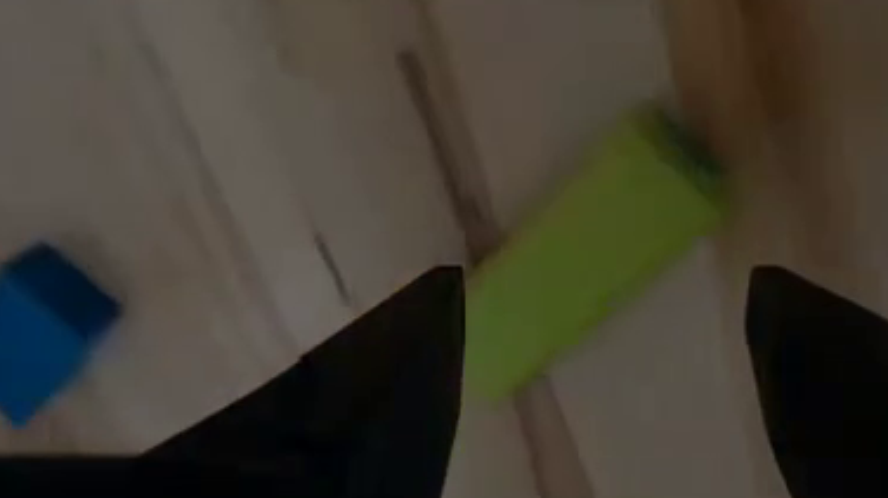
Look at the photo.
[request] State the distance between the gripper fingertips and the small blue cube.
Options: 18 centimetres | 36 centimetres | 4 centimetres | 9 centimetres
[reply] 18 centimetres
[request] Give me the depth of the light green bar.
Options: 14 centimetres | 4 centimetres | 3 centimetres | 8 centimetres
[reply] 14 centimetres
